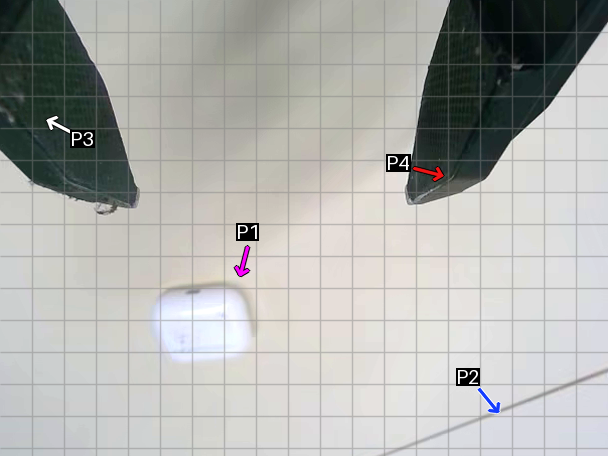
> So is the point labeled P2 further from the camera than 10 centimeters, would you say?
Yes.
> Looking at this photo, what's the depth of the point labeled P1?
~20.3 centimeters.
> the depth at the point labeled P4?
~7.8 centimeters.
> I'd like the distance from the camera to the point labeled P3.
~6.6 centimeters.
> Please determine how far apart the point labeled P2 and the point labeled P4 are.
~23.8 centimeters.
